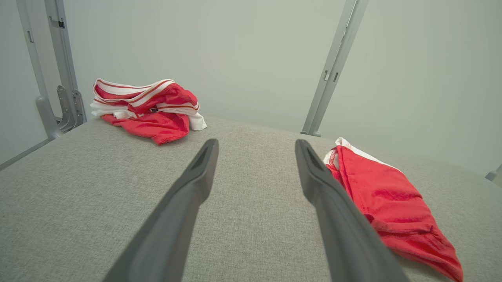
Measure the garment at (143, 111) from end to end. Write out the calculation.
Actual span: about 21.7 cm
Edge pixels: (92, 111), (198, 112)
Span in the image = sqrt((198 - 92)^2 + (112 - 111)^2) = 106 px
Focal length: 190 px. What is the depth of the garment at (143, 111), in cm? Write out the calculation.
Distance from the camera = focal length * actual span / span in the image = 190 * 21.7 / 106 = 38.9 cm
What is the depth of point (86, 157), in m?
0.274
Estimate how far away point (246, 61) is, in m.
0.657
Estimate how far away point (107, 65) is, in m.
0.649
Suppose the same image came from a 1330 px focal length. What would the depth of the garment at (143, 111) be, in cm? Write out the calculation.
Distance from the camera = focal length * actual span / span in the image = 1330 * 21.7 / 106 = 272.3 cm
